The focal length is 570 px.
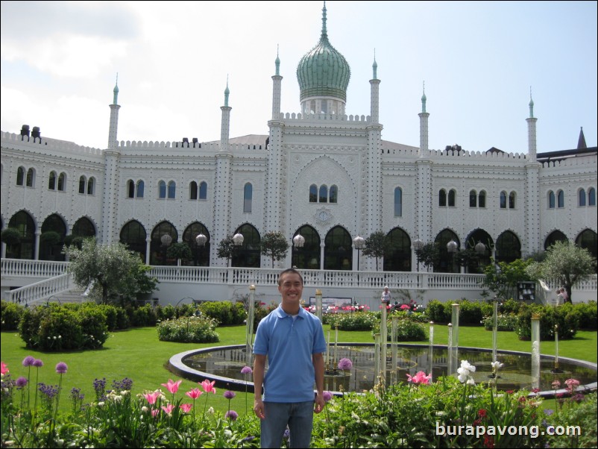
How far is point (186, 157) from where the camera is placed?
4131 centimetres

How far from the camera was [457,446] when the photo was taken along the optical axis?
233 inches

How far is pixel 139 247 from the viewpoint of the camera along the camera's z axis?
40844mm

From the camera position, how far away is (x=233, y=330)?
22.0 m

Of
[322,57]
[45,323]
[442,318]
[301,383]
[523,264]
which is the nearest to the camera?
[301,383]

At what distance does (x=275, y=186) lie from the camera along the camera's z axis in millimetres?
39406

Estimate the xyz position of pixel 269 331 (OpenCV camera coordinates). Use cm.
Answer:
(-28, 101, 536)

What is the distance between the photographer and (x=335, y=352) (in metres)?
12.9

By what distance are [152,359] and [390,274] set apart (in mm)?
18533

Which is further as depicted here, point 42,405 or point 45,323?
point 45,323

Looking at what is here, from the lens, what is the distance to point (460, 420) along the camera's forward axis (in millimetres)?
6141

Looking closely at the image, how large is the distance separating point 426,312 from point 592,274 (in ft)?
33.4

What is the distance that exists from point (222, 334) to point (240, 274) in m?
9.49

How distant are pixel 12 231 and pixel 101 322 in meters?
17.7

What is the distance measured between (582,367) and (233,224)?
29.7 meters

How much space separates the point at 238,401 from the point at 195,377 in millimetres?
1996

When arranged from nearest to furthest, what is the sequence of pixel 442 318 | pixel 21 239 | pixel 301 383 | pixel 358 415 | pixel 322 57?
pixel 301 383 < pixel 358 415 < pixel 442 318 < pixel 21 239 < pixel 322 57

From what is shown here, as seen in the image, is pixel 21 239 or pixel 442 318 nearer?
pixel 442 318

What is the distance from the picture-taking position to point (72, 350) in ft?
49.5

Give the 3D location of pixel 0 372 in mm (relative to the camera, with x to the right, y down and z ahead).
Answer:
(-2813, 1394, 5359)

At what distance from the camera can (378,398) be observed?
22.1 feet

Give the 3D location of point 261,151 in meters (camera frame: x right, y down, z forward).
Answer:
(-2.71, -5.22, 40.88)

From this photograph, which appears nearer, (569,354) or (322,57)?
(569,354)
